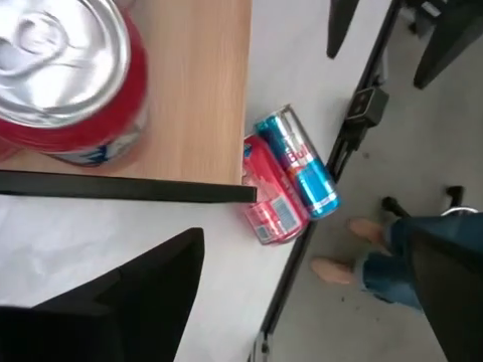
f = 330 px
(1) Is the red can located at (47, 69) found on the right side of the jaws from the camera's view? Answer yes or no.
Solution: no
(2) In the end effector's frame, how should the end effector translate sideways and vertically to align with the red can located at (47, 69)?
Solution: left 3.2 in and up 2.1 in
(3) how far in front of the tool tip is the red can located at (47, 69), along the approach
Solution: ~0.5 in
